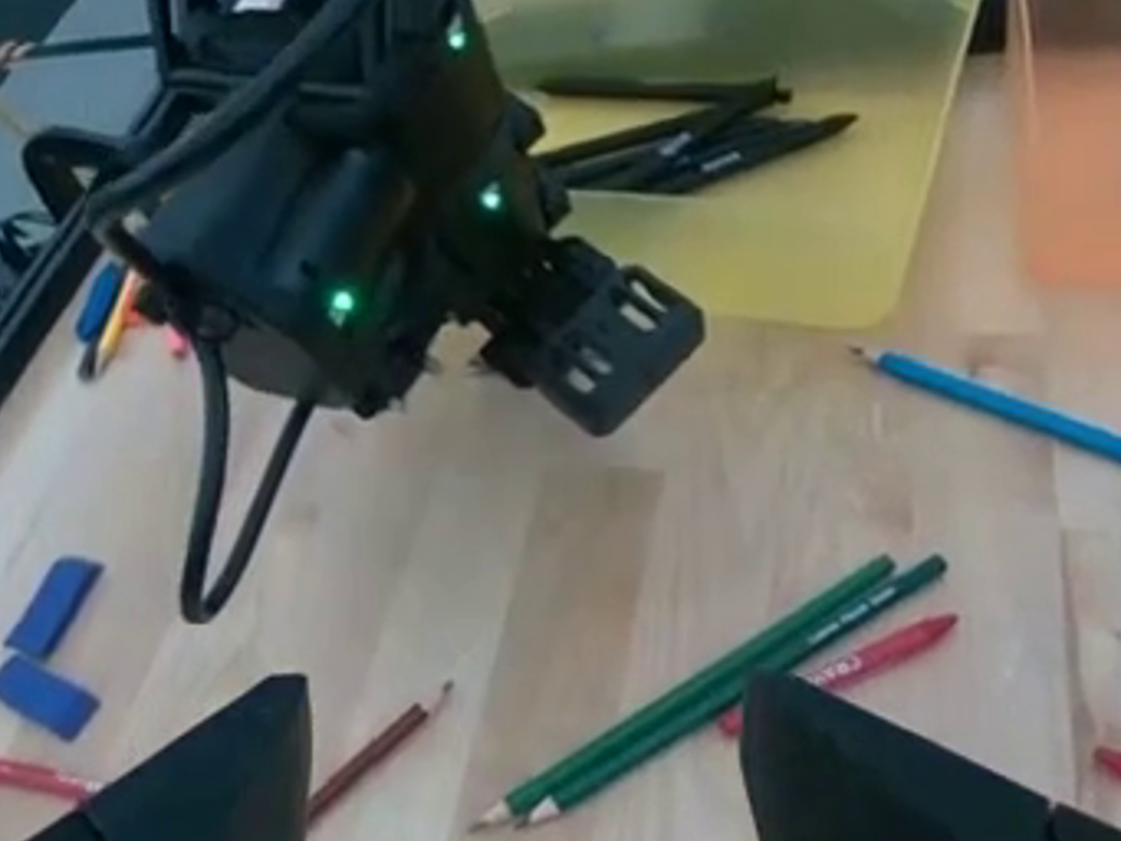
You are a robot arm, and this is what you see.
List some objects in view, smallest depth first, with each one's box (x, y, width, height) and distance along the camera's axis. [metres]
1. red crayon: [720, 614, 237, 122]; 0.351 m
2. green pencil: [473, 555, 421, 273]; 0.359 m
3. blue eraser: [3, 558, 99, 102]; 0.456 m
4. black pen: [648, 115, 210, 79]; 0.517 m
5. blue eraser: [76, 263, 49, 82]; 0.576 m

